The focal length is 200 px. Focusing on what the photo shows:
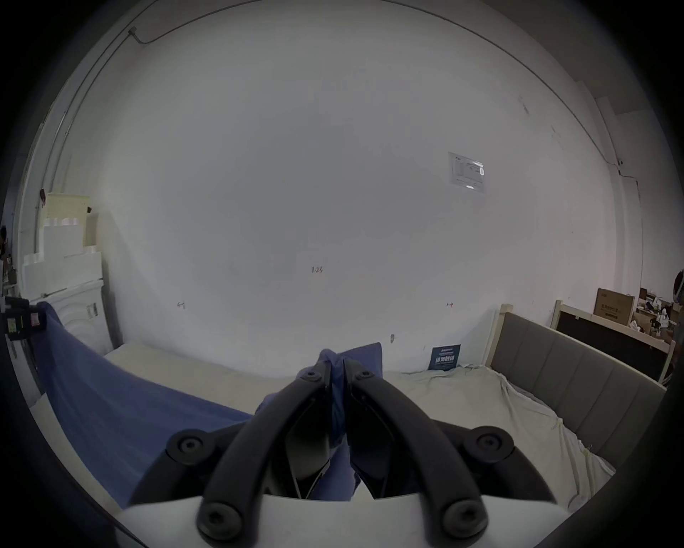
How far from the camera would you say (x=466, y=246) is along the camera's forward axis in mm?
833

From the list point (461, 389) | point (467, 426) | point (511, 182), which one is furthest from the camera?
point (511, 182)

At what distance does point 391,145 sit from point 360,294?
65.0 cm

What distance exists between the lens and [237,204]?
2.358 feet

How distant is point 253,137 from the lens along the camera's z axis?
2.231 ft

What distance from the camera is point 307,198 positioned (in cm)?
74.3

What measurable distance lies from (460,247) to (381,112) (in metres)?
0.714

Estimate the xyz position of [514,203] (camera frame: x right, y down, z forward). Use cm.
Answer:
(98.2, -40.2, 83.2)

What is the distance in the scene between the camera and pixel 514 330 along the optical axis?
71.4 centimetres

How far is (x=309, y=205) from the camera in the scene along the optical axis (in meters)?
0.748

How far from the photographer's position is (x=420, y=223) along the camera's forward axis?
0.798 metres

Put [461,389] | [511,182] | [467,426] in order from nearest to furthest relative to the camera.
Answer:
[467,426] → [461,389] → [511,182]

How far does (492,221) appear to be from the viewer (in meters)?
0.831

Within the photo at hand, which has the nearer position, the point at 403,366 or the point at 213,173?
the point at 213,173

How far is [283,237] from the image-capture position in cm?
75.6

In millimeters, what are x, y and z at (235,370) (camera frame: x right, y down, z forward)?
(-492, 441, 789)

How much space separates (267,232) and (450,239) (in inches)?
30.63

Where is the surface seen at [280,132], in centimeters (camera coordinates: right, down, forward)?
(-25.9, -59.1, 68.9)

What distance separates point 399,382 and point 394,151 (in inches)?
38.84

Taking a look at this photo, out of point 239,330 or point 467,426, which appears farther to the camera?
point 239,330

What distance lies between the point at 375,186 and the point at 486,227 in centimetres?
60.4

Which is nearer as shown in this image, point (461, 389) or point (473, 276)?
point (461, 389)

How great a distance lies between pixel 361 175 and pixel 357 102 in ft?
1.238
